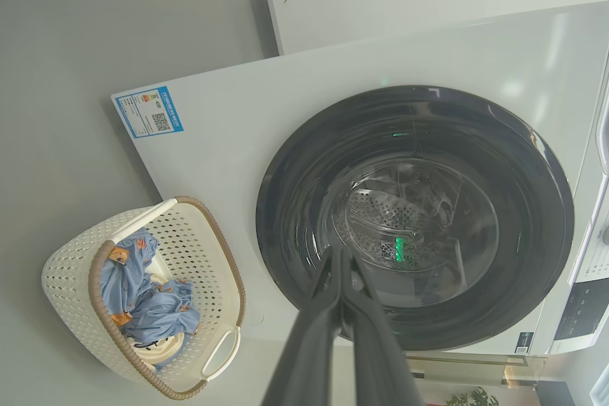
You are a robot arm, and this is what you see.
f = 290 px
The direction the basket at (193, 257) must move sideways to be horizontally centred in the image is right.
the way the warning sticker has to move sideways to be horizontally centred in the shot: right.
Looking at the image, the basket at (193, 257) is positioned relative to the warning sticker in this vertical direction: down.
